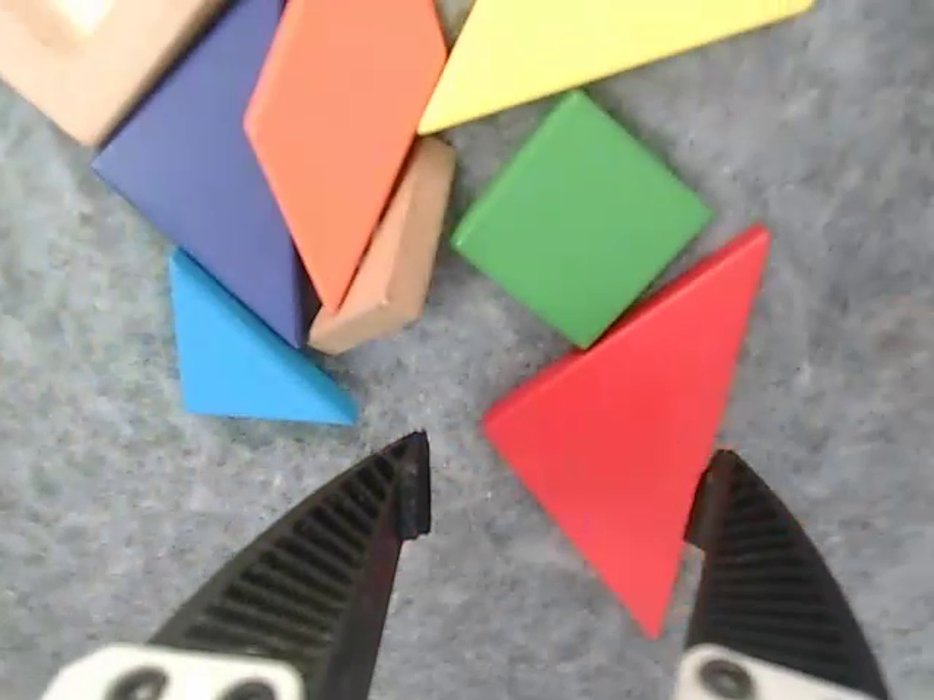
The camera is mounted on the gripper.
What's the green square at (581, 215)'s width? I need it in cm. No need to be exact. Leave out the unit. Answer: 4
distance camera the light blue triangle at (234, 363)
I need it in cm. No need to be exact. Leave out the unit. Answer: 13
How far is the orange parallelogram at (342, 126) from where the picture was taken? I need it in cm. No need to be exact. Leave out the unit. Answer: 12
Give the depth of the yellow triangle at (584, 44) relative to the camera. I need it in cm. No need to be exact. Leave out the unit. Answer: 11
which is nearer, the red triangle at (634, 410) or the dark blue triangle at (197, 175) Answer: dark blue triangle
